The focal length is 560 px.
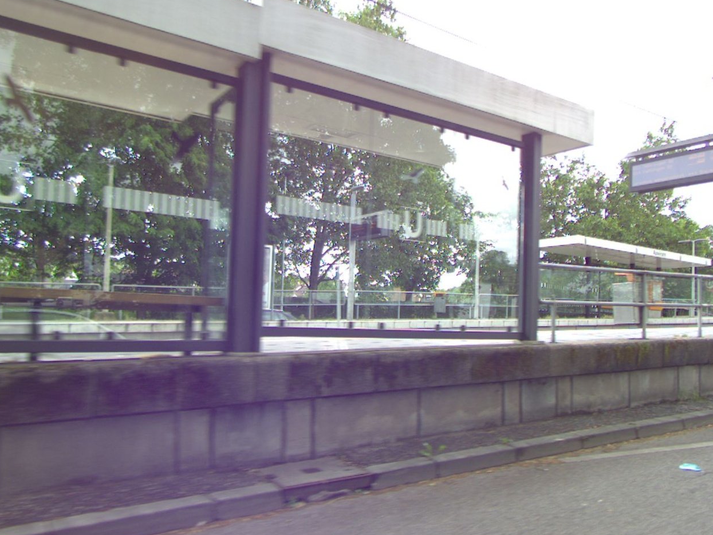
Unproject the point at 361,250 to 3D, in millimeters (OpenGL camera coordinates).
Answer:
(210, 942, -33268)

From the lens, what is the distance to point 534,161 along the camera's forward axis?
6.65 metres

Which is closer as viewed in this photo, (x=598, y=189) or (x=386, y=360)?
(x=386, y=360)

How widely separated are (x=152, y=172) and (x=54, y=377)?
24.0 m

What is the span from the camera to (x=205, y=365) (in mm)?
4054

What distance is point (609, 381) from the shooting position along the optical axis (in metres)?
7.41

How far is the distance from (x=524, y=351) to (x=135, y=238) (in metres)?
22.9

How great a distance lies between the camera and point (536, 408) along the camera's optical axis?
6.51 metres

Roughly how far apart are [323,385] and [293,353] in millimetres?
389

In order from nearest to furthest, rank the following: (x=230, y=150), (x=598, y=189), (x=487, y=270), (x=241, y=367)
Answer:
(x=241, y=367) → (x=230, y=150) → (x=598, y=189) → (x=487, y=270)

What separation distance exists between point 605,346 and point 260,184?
4.90m

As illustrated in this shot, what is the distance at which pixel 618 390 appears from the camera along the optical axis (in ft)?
24.7

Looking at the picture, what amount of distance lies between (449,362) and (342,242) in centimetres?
1134

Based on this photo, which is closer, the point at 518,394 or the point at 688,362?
the point at 518,394

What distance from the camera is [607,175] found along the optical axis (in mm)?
48761

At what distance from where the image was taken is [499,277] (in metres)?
54.0

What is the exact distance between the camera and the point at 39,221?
20.0 metres

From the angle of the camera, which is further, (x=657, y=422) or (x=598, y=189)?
(x=598, y=189)

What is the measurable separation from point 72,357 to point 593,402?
19.8ft

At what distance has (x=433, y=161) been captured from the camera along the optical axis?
8.15 meters

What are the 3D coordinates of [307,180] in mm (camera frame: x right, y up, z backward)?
(-3237, 5366, -36625)

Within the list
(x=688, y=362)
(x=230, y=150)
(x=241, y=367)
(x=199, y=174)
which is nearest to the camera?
(x=241, y=367)

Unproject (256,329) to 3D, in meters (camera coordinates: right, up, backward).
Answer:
(-0.82, -0.48, -4.49)
